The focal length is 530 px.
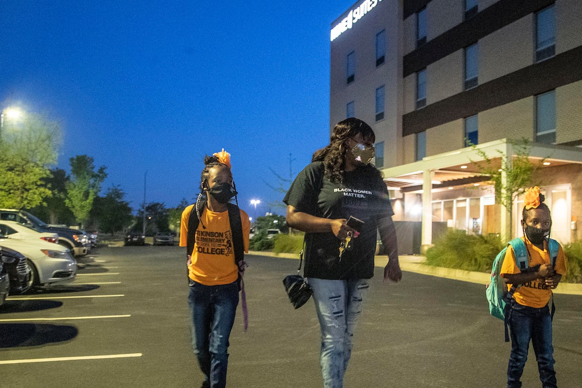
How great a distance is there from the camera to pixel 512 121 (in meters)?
21.9

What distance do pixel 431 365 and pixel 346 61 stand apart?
1263 inches

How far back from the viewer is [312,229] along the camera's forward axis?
347cm

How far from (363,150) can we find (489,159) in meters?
15.3

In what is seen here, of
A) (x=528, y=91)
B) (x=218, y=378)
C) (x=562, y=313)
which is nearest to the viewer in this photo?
(x=218, y=378)

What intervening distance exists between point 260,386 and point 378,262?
627 inches

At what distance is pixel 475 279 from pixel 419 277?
5.04 ft

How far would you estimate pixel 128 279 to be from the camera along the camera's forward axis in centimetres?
1383

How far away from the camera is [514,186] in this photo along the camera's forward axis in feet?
53.5

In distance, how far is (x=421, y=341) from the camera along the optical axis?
623 centimetres

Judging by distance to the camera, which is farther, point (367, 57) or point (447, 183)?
point (367, 57)

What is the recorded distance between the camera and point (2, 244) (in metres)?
10.3

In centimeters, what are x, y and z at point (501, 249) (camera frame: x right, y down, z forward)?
(577, 152, 1432)

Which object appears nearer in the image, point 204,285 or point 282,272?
point 204,285

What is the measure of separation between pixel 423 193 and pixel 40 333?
17.5 metres

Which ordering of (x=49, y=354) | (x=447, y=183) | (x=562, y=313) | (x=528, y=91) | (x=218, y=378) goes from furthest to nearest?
1. (x=447, y=183)
2. (x=528, y=91)
3. (x=562, y=313)
4. (x=49, y=354)
5. (x=218, y=378)

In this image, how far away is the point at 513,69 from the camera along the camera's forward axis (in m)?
22.0

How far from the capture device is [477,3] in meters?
24.4

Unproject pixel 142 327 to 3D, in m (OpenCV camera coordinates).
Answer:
(-1.98, 1.79, 7.20)

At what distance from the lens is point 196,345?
12.6 ft

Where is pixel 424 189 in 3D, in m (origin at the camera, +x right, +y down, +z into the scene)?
(5.50, -0.17, 21.77)

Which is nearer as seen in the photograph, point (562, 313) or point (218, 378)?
point (218, 378)

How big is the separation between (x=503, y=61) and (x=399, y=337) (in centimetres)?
1927
